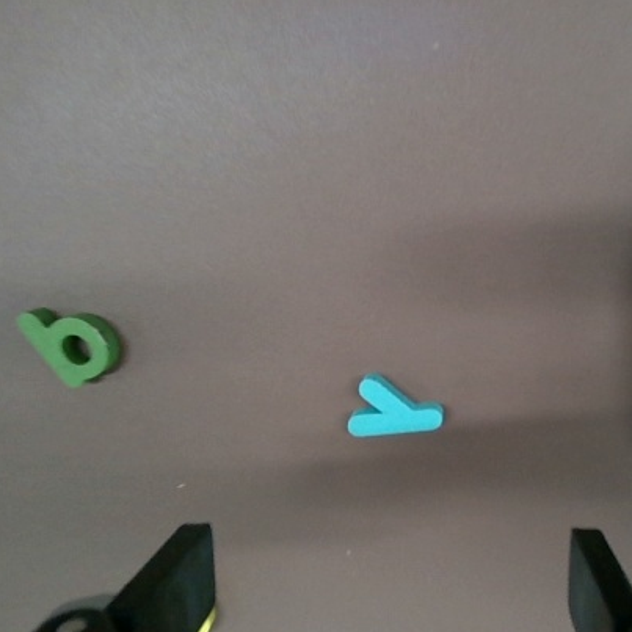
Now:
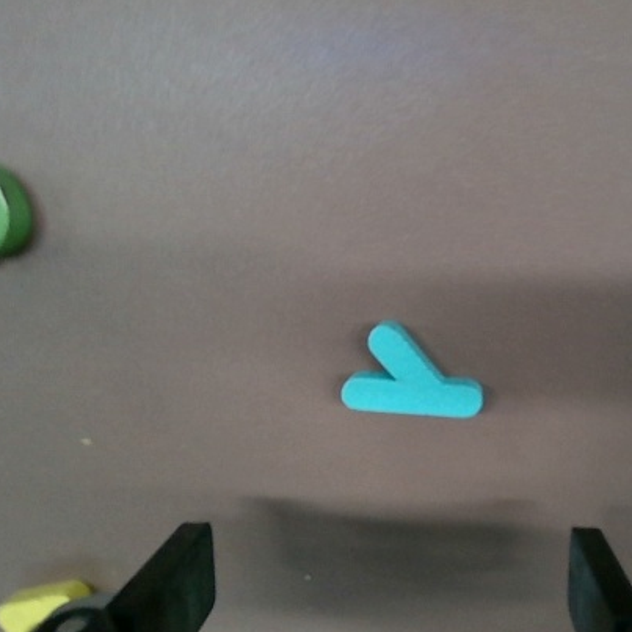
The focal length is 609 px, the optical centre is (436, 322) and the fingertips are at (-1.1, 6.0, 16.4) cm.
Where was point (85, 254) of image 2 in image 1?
[159, 362]
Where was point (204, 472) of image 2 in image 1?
[264, 493]
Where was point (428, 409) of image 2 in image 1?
[406, 428]
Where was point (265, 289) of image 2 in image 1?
[284, 366]
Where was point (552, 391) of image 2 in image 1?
[490, 401]
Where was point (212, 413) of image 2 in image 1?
[261, 453]
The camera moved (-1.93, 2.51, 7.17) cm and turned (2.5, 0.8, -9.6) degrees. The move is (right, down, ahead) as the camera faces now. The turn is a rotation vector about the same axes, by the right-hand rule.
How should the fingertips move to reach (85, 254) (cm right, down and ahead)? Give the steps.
In image 1: (159, 362)
Lens distortion: small
Corrected for the turn = (159, 362) rotated by (-2.5, -0.8, 9.6) degrees = (143, 341)
Parallax in y = 341 − 254 = 87 px
Pixels from centre = 341 − 322 = 19 px
Depth = (focal length × move down − pixels from centre × move ahead) ÷ parallax = (609 × 2.51 − 19 × 7.17) ÷ 87 = (1528.59 − 136.23) ÷ 87 = 1392.36 ÷ 87 = 16.0 cm
Right of the camera = (x − centre x) × depth ÷ focal length = (85 − 436) × 16.0 ÷ 609 = -9.2 cm
Down from the camera = (y − centre y) × depth ÷ focal length = (254 − 322) × 16.0 ÷ 609 = -1.8 cm
From the fingertips = (right, down, depth) − fingertips = (-9.2, -1.8, 16.0) − (-1.1, 6.0, 16.4) = (-8.1, -7.8, -0.4) cm
Between the fingers? no
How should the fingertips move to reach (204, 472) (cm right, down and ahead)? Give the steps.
In image 1: (264, 493)
Lens distortion: small
Corrected for the turn = (264, 493) rotated by (-2.5, -0.8, 9.6) degrees = (224, 490)
Parallax in x = 224 − 204 = 20 px
Pixels from centre = 224 − 436 = -212 px
Depth = (focal length × move right − pixels from centre × move ahead) ÷ parallax = (609 × (-1.93) − (-212) × 7.17) ÷ 20 = (-1175.37 − (-1520.04)) ÷ 20 = 344.67 ÷ 20 = 17.2 cm
Right of the camera = (x − centre x) × depth ÷ focal length = (204 − 436) × 17.2 ÷ 609 = -6.6 cm
Down from the camera = (y − centre y) × depth ÷ focal length = (472 − 322) × 17.2 ÷ 609 = 4.2 cm
From the fingertips = (right, down, depth) − fingertips = (-6.6, 4.2, 17.2) − (-1.1, 6.0, 16.4) = (-5.5, -1.8, 0.8) cm
Between the fingers? no
